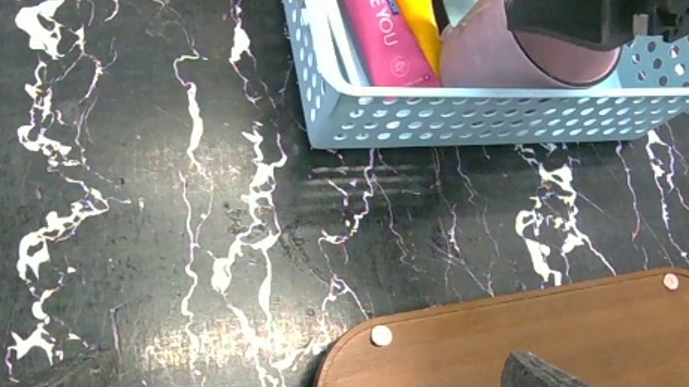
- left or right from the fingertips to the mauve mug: right
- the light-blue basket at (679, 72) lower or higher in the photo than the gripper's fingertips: higher
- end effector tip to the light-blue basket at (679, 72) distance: 44.3 cm
